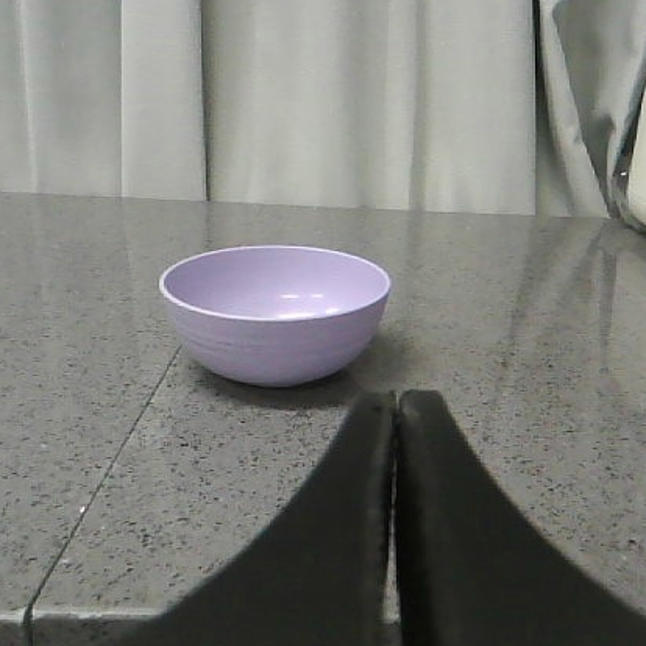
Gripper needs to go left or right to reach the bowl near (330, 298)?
Left

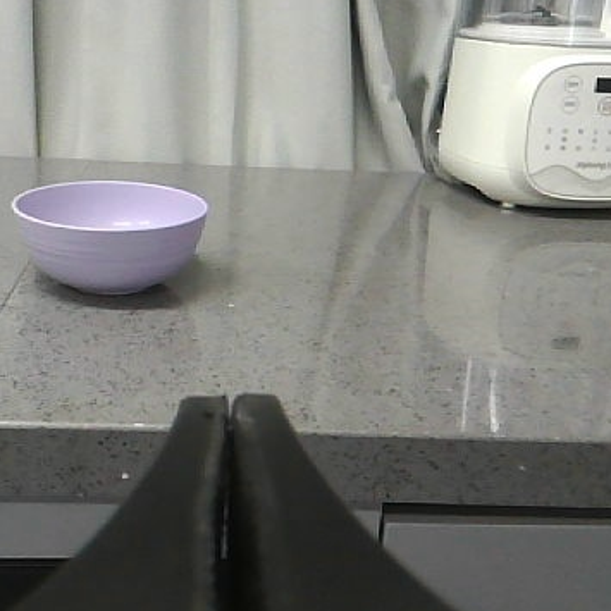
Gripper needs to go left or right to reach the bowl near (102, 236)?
Left

